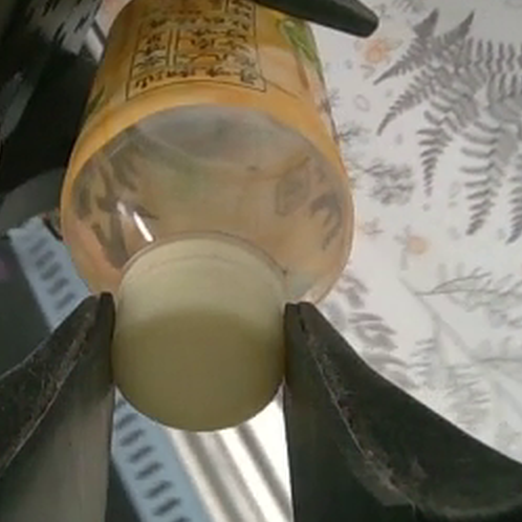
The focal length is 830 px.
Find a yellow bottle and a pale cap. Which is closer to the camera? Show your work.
Yellow bottle: at (202, 110), depth: about 16.0 cm
Pale cap: at (200, 365), depth: about 13.9 cm
Comparison: 13.9 < 16.0
Closer: pale cap
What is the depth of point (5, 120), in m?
0.217
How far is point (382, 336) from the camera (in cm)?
42.5
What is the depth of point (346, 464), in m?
0.080
